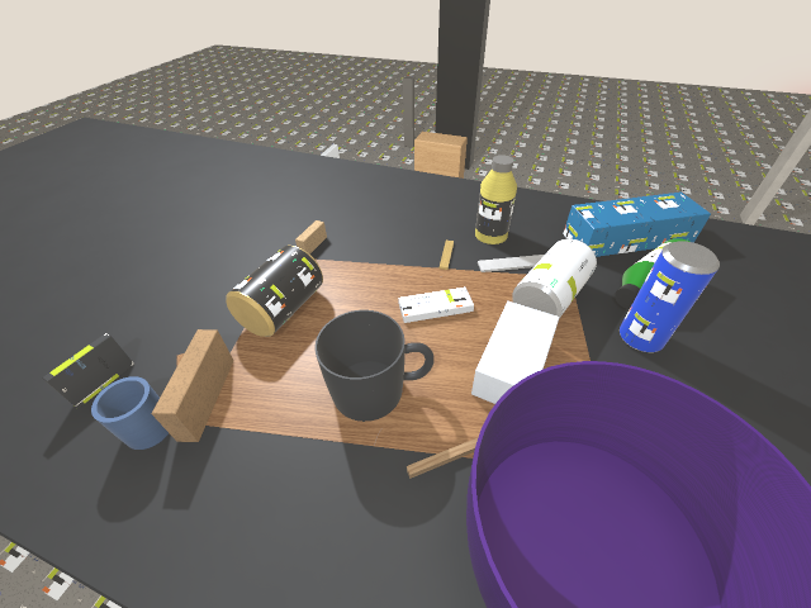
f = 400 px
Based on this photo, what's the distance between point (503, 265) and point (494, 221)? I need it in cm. 7.3
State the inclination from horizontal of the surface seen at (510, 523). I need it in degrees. 0
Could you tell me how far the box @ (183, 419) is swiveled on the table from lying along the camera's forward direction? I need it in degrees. 4
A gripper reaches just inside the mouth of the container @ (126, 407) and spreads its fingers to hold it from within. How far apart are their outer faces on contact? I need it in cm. 4.2
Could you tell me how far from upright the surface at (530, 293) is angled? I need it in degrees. 1
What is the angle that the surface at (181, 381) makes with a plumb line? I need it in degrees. 89
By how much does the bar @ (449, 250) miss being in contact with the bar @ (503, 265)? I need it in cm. 4.2
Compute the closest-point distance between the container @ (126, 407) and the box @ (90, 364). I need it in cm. 6.7
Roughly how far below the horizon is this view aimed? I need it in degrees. 45
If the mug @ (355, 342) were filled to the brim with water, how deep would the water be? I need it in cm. 8.3
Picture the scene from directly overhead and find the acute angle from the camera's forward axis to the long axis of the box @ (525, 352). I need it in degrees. 28
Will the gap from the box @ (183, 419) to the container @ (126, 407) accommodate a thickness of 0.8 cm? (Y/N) Y.
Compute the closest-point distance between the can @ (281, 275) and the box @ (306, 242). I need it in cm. 5.5
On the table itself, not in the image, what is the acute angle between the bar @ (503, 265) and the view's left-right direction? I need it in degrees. 7
